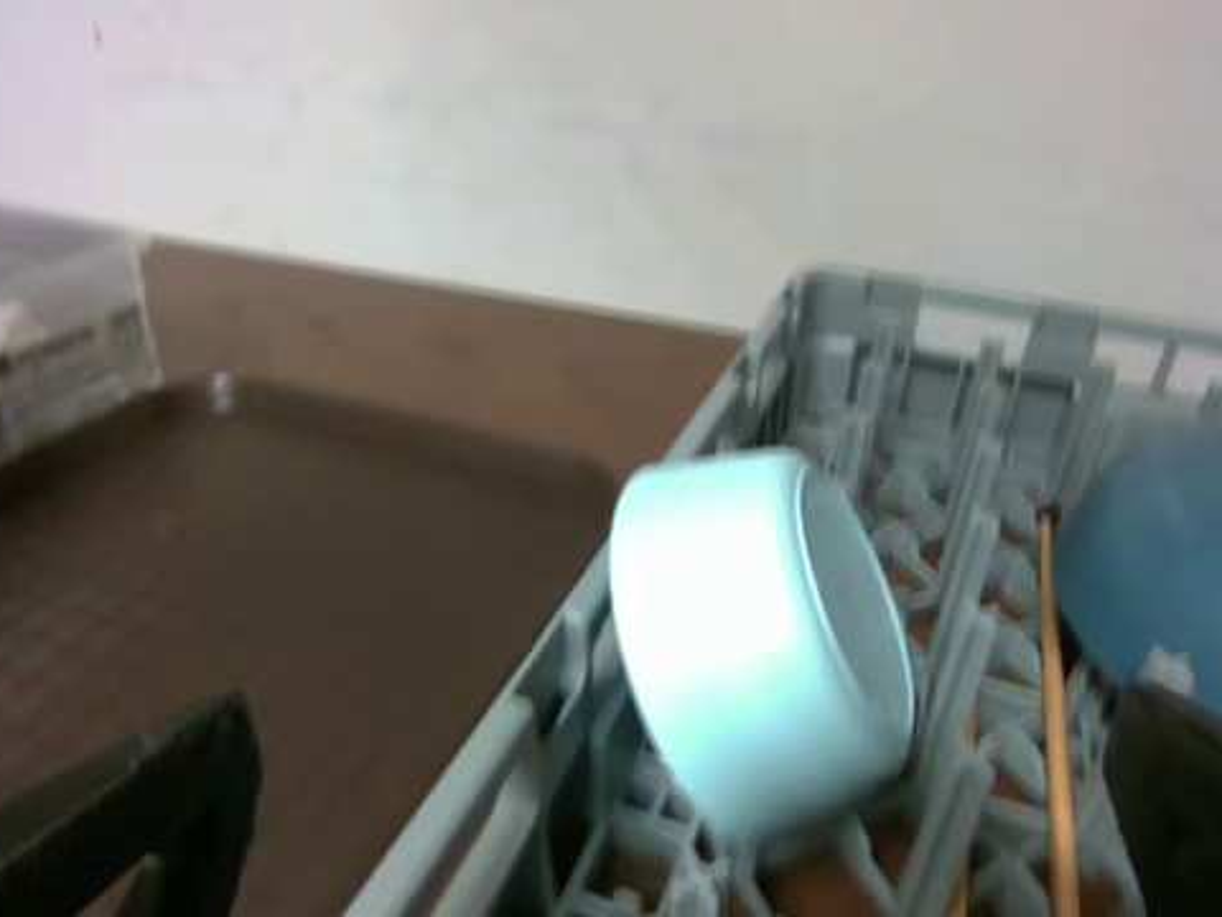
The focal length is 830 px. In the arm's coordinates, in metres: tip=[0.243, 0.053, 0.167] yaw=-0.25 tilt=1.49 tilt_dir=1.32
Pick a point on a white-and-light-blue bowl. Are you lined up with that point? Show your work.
White-and-light-blue bowl: pixel (759, 640)
Where the gripper would land if it went straight down: below the picture
Gap right in the picture: about 0.020 m
Gap up in the picture: about 0.093 m
Picture right, in the arm's axes = (cos(yaw), sin(yaw)) = (cos(-0.25), sin(-0.25)) = (0.969, -0.247)
Picture up, in the arm's axes = (-sin(yaw), cos(yaw)) = (0.247, 0.969)
Move = gap right * picture right + gap up * picture up = 0.020 * (0.969, -0.247) + 0.093 * (0.247, 0.969) = (0.042, 0.085) m
New position = tip + move = (0.243, 0.053) + (0.042, 0.085) = (0.285, 0.138) m
Length of the move = sqrt(0.042^2 + 0.085^2) = 0.095 m
Lined up (within 0.02 m)? 0.095 >= 0.02, so no
